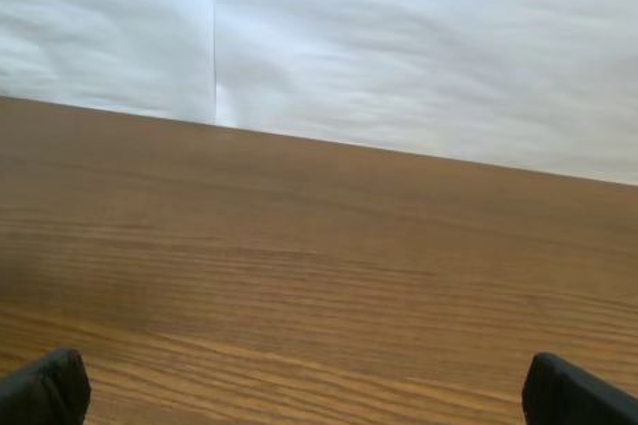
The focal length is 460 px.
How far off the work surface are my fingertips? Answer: 164 mm
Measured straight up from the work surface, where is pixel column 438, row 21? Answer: 167 mm
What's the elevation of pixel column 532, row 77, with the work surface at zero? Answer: 118 mm
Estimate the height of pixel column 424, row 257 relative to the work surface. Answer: 0 mm
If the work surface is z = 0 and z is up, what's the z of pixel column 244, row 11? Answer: 154 mm
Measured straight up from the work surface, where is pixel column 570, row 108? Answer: 87 mm
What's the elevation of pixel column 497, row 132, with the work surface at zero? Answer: 44 mm
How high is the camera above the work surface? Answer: 245 mm
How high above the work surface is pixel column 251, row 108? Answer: 32 mm
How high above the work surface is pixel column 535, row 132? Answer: 51 mm
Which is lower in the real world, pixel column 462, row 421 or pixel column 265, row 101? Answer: Pixel column 462, row 421
